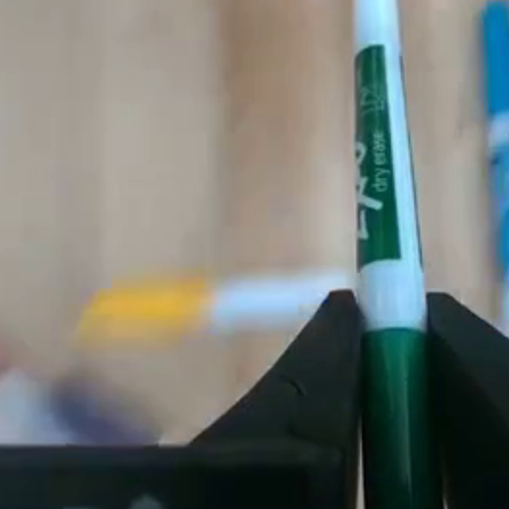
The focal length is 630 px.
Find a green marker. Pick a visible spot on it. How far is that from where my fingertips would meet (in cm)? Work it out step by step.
Where the fingertips would meet: at (391, 312), depth ≈ 10.9 cm
Green marker: at (380, 184), depth ≈ 10.4 cm
Ahead = object depth − fingertip depth = 10.4 − 10.9 = -0.5 cm
Right of the fingertips ≈ -0.2 cm
Down from the fingertips ≈ -2.2 cm
Total distance = √(ahead² + right² + down²) = √((-0.5)² + (-0.2)² + (-2.2)²) = 2.3 cm
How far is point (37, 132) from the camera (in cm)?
21.3
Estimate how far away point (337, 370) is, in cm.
7.5
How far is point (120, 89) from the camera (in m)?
0.22
